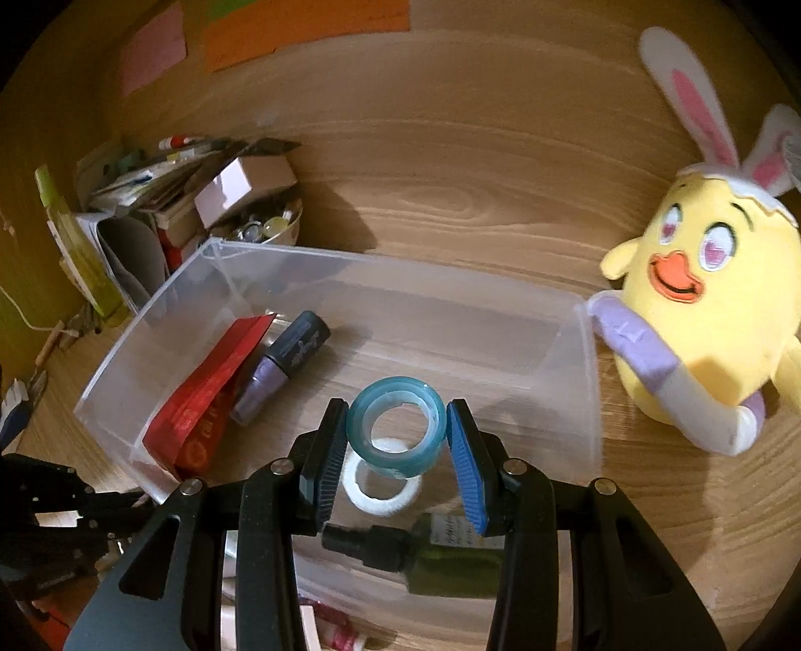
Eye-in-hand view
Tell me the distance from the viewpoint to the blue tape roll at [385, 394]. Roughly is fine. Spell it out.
Five inches
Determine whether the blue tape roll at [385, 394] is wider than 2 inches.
No
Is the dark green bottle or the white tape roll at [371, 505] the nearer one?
The dark green bottle
